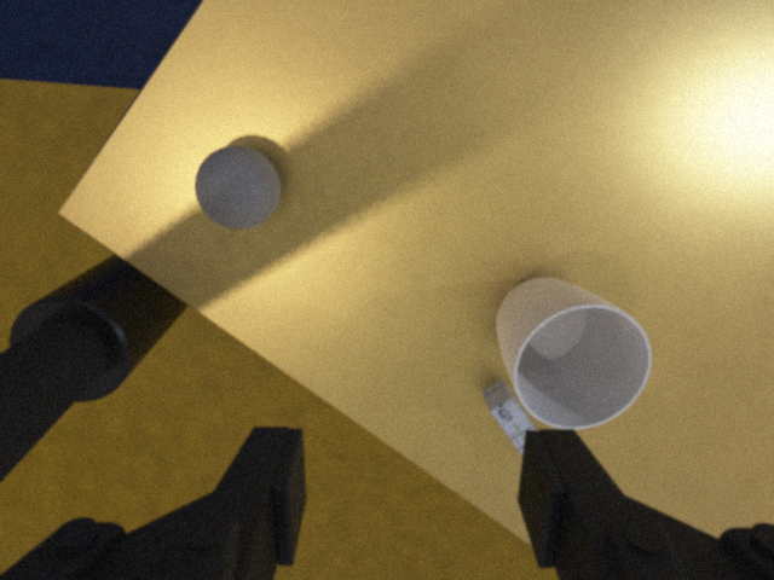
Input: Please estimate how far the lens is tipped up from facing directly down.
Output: about 19 deg
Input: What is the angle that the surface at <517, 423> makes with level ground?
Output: about 0 deg
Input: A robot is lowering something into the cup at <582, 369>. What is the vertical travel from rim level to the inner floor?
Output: about 8.3 centimeters
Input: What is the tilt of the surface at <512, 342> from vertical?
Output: about 4 deg
